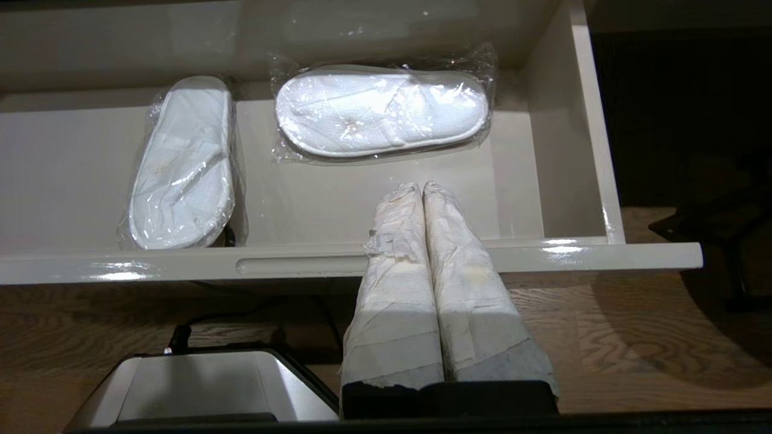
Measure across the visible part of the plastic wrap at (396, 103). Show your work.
Actual size ≈ 28.7 cm
Edges: (276, 110), (492, 99)
Size in pixels = √((492 - 276)² + (110 - 99)²) = 216 px
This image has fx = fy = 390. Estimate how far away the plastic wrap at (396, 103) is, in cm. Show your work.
Depth = focal length · actual size / size in pixels = 390 · 28.7 / 216 = 51.8 cm
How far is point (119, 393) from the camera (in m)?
0.598
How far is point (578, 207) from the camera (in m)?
0.405
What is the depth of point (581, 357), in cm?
82.4
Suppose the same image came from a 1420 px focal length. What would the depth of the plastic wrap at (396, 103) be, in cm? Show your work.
Depth = focal length · actual size / size in pixels = 1420 · 28.7 / 216 = 188.7 cm
